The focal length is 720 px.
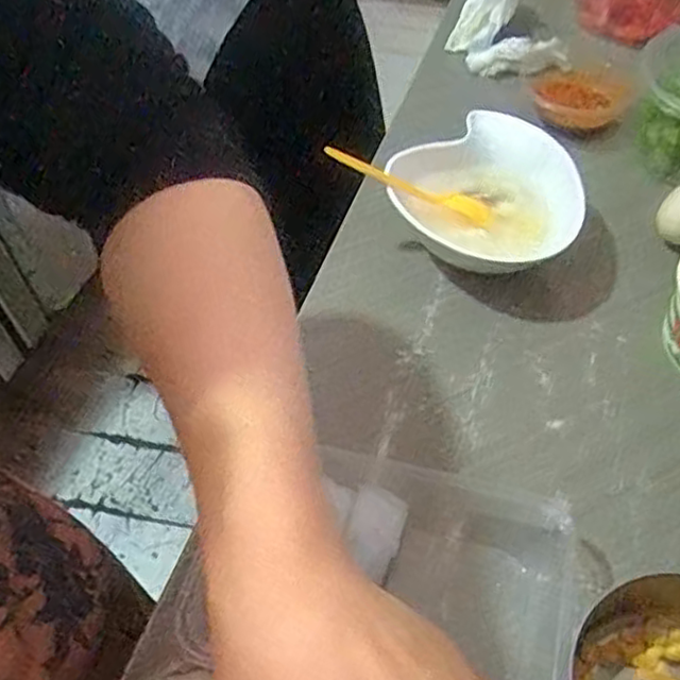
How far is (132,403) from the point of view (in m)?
1.457

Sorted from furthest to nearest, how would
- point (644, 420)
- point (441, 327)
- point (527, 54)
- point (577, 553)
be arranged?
point (527, 54) → point (441, 327) → point (644, 420) → point (577, 553)

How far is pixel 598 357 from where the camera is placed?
0.435 meters

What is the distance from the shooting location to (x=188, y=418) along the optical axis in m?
0.247

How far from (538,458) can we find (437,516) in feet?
0.226

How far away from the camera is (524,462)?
0.390 meters

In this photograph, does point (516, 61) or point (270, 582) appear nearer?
point (270, 582)

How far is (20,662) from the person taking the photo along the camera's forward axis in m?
0.321

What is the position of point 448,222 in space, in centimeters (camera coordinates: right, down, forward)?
(7.0, -7.5, 46.9)

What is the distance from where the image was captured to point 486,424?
0.407 metres

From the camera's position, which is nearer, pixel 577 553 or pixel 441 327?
pixel 577 553

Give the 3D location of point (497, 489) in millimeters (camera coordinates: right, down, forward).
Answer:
(85, 80, 382)

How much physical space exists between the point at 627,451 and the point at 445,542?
0.386 feet

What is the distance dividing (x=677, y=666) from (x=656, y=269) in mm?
255

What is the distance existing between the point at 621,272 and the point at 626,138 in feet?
0.401

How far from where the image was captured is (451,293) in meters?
0.468

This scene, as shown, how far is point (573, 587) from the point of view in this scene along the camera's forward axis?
1.140ft

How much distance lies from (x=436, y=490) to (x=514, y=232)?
0.188 m

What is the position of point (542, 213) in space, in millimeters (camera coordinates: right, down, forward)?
(132, -82, 473)

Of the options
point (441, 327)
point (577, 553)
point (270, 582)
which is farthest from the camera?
point (441, 327)

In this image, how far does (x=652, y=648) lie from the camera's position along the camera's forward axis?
321 millimetres

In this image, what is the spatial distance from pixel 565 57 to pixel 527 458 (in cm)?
36.7

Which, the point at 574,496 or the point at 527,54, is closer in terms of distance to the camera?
the point at 574,496
